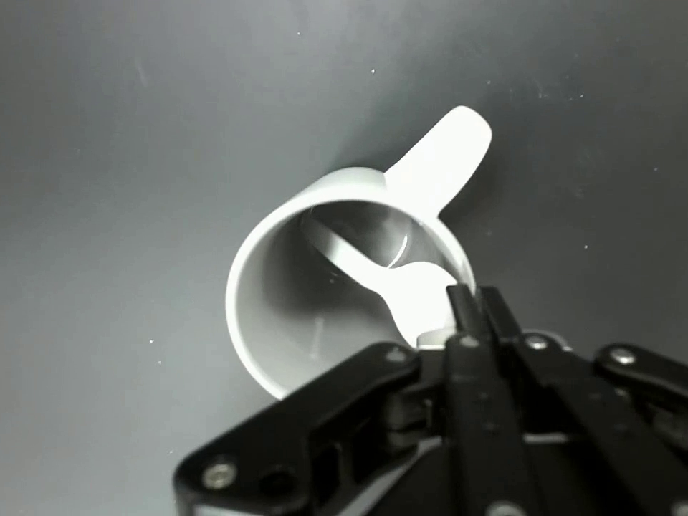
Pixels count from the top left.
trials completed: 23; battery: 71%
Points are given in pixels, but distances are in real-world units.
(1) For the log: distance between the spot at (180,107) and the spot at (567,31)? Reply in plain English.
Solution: Roughly 212 mm in a straight line.
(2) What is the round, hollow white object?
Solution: It is a white cup with a handle.
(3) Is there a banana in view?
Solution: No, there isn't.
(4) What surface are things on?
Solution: They are on a plain dark grey surface with a few small specks.
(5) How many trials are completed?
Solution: 23 trials are completed.
